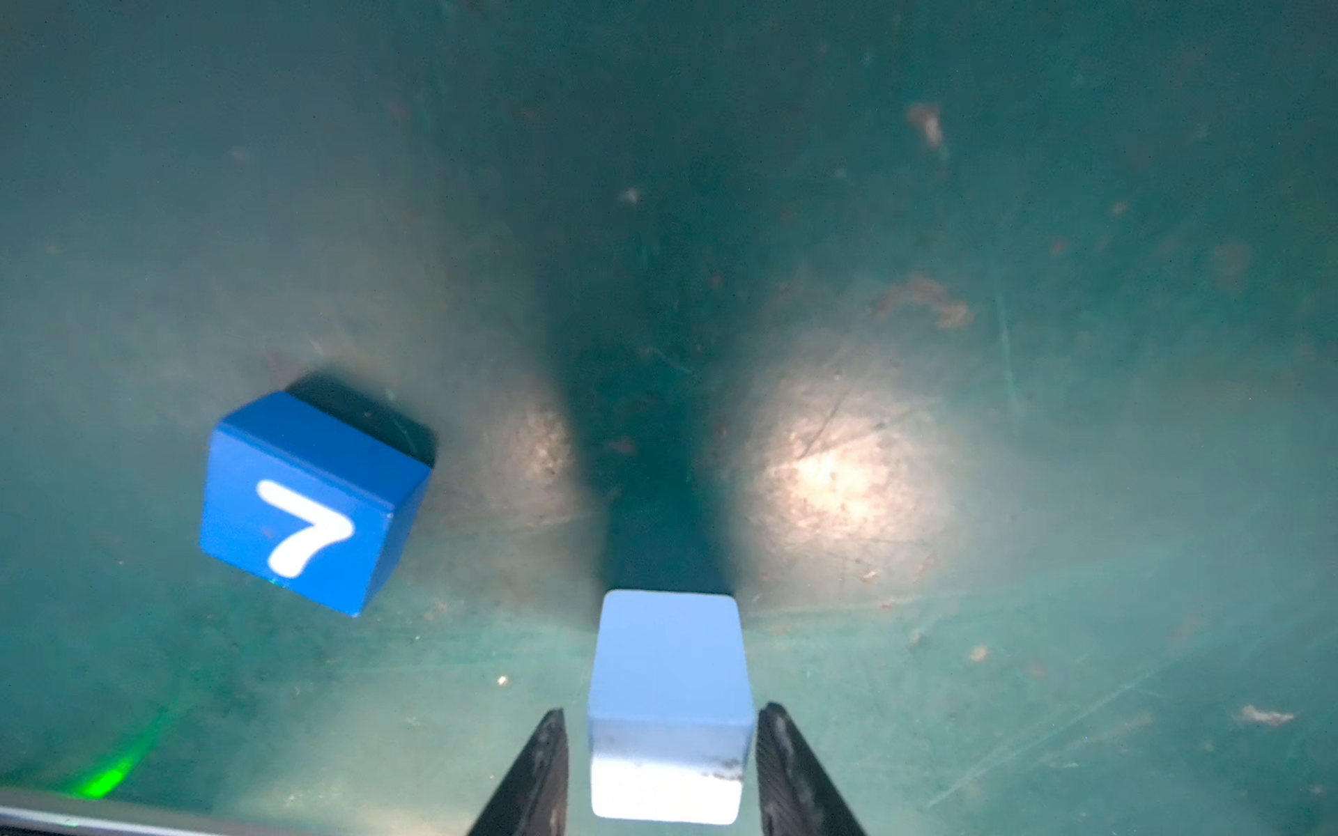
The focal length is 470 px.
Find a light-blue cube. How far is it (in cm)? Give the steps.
Location: (313, 494)
Endpoints: (269, 580), (339, 420)
Size in pixels = √((339 − 269)² + (580 − 420)²) = 175 px
Actual size ≈ 3.1 cm
Distance from the camera = focal length × actual size / size in pixels = 470 × 3.1 / 175 = 8.3 cm
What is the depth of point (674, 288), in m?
0.075
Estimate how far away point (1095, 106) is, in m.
0.063
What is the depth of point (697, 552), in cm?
10.0
